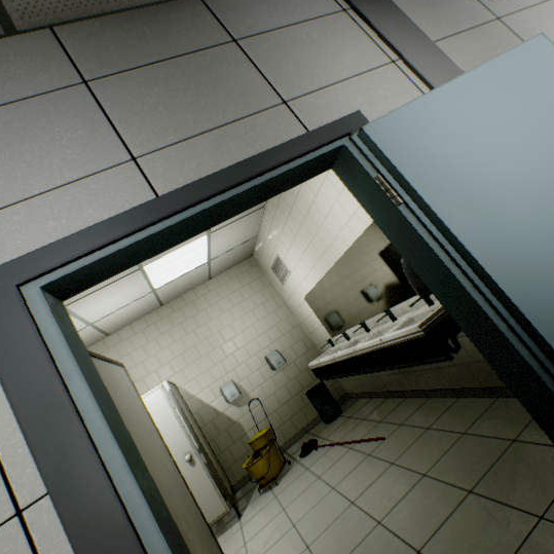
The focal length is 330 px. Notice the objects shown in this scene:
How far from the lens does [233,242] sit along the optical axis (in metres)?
5.46

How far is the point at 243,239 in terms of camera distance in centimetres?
563

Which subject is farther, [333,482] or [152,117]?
[333,482]

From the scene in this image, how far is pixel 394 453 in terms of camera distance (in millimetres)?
3228

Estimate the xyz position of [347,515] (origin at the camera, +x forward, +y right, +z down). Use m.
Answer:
(2.80, 0.59, 1.97)

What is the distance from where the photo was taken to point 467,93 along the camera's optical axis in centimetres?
172

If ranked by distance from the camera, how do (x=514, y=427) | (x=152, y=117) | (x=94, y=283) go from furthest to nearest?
(x=514, y=427) → (x=152, y=117) → (x=94, y=283)

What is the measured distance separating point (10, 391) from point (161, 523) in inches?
24.6

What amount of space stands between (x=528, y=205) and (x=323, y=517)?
2.98 metres

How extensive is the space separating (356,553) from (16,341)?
2.51m

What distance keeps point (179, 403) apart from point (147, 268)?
1893 mm

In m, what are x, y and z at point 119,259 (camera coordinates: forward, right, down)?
(1.33, -0.64, -0.07)

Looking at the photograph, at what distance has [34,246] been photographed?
3.97 ft

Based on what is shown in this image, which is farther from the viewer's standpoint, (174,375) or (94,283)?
(174,375)

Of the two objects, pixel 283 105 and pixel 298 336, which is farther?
pixel 298 336

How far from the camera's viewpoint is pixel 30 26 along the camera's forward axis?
59.4 inches

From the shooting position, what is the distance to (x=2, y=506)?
37.7 inches

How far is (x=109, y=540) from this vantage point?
0.96 metres

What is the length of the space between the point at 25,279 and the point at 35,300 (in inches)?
3.3

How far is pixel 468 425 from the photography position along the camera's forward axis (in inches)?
113

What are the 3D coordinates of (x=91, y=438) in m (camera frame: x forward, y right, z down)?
(1.04, -0.58, 0.50)

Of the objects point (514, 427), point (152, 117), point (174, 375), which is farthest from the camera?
point (174, 375)

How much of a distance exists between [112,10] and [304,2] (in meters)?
1.13
